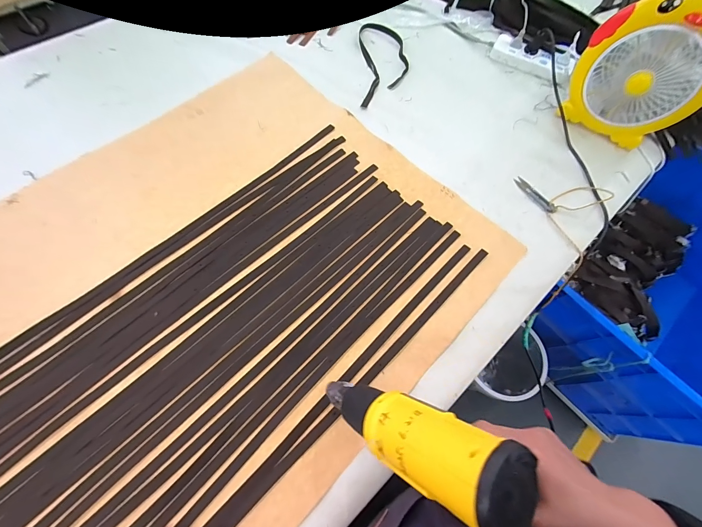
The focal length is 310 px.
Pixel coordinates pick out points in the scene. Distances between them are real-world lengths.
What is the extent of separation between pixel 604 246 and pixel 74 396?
4.988 feet

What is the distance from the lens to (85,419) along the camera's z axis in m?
0.455

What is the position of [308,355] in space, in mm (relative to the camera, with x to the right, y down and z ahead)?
(-71, 153, 513)

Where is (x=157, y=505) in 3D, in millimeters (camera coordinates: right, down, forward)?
(-265, 331, 422)

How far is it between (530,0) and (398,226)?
0.762m

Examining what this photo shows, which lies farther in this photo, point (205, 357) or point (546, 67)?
point (546, 67)

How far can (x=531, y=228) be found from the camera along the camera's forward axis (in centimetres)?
61.2

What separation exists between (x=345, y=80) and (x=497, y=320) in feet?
2.151

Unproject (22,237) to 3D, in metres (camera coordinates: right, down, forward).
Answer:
(-0.600, -0.047, 0.564)

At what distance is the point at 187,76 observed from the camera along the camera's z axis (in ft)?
2.785

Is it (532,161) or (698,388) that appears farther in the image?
(698,388)

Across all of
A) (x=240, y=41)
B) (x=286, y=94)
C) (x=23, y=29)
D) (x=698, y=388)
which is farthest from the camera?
(x=698, y=388)

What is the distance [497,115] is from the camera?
0.754m

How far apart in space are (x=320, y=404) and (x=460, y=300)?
294mm

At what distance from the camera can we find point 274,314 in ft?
1.747

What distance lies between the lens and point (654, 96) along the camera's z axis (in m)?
0.680

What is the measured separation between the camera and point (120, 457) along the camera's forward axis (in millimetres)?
444

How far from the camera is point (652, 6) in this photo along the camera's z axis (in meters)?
0.550

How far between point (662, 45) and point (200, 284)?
38.03 inches

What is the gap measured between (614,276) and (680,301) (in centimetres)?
53.8

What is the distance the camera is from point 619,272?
104.6cm

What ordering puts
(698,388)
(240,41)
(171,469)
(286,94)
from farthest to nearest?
(698,388), (240,41), (286,94), (171,469)

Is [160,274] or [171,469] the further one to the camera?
[160,274]
